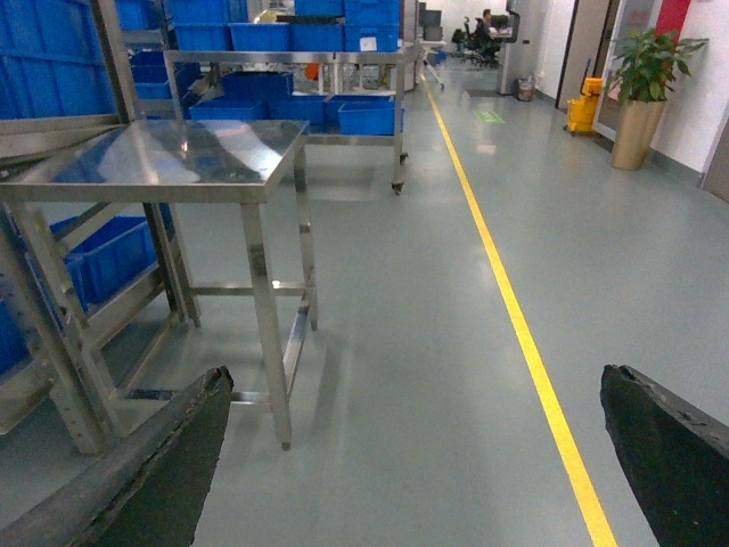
1. distance from camera to pixel (104, 328)? A rough figure will do.
Approx. 1429 millimeters
2. How much distance separates the camera from pixel (98, 389)? A rough figure will do.
Approx. 1212 millimeters
3. the depth at pixel (271, 299)? A rough figure will do.
Approx. 1054 millimeters
4. Tell me the distance from the camera to pixel (622, 422). A rough figure will do.
Approx. 92 millimeters
5. Work out how far pixel (302, 419) is from the camera's viewpoint. A rough figure will do.
Approx. 1440 millimeters
